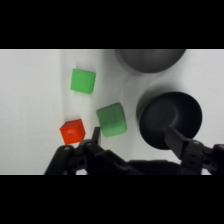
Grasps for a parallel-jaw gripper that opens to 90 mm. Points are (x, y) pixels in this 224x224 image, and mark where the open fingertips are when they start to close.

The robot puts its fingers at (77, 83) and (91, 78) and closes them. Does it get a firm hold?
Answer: No

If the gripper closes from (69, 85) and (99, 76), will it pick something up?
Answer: Yes

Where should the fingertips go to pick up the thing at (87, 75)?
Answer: [[70, 78], [98, 84]]

